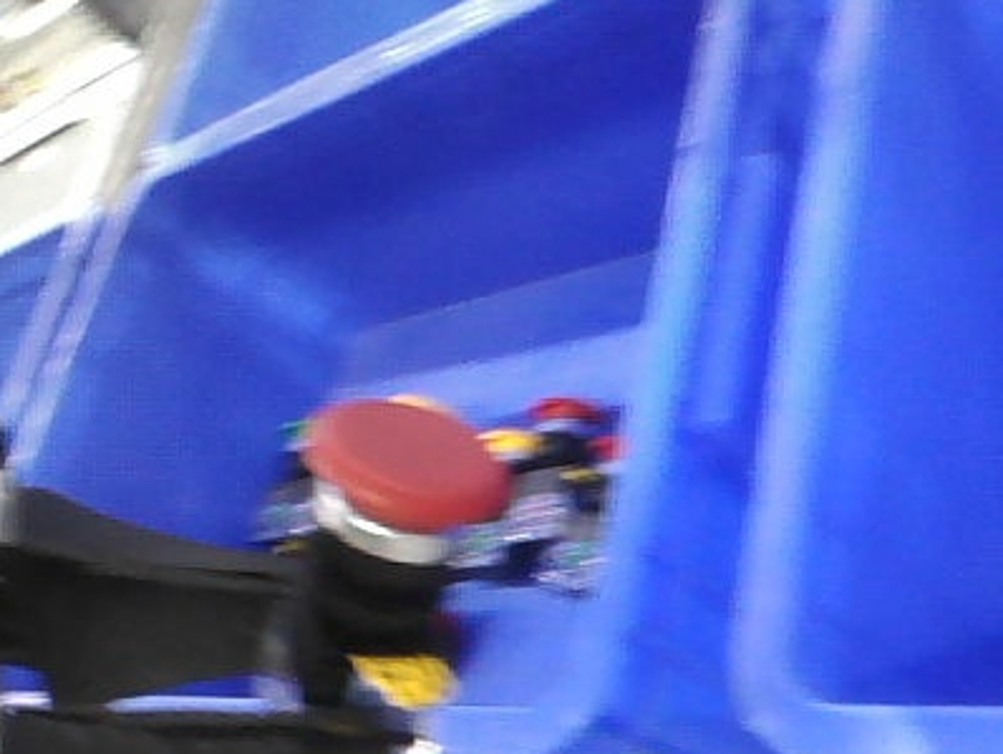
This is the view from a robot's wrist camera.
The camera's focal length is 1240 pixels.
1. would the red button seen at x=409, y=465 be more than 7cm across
no
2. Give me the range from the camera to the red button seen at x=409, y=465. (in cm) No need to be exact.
~23cm
